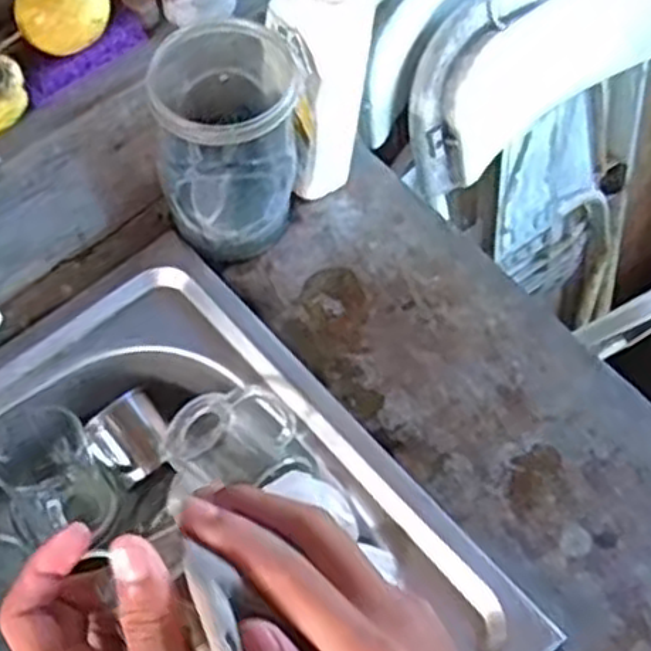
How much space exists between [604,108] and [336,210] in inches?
20.37

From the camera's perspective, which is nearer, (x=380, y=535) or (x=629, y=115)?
(x=380, y=535)

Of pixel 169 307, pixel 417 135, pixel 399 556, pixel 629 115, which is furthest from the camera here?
pixel 629 115

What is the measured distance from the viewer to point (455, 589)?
0.589 m

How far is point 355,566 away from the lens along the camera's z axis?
13.54 inches

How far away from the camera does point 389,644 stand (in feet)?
1.032

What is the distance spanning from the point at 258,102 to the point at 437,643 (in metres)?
0.449

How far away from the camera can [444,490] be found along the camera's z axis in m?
0.625

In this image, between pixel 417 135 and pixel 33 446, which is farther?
pixel 417 135

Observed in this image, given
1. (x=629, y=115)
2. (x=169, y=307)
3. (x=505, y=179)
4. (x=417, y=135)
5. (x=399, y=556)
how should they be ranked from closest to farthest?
(x=399, y=556)
(x=169, y=307)
(x=417, y=135)
(x=505, y=179)
(x=629, y=115)

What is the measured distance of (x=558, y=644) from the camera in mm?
565

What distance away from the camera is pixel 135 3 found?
26.46 inches

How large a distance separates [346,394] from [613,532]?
0.644 ft

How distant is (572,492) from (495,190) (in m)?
0.473

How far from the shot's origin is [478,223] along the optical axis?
3.430ft

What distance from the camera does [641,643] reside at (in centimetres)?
58.1

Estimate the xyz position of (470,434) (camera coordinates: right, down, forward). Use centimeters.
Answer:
(9.9, 7.6, 64.8)

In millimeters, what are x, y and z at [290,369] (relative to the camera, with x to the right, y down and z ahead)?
(-26, 32, 659)

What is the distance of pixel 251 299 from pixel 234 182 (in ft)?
0.315

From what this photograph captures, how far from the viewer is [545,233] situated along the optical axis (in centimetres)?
112.0

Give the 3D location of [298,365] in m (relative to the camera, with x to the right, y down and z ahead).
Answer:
(-0.020, 0.029, 0.659)

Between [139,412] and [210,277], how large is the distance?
11.6cm

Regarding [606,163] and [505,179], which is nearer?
[505,179]
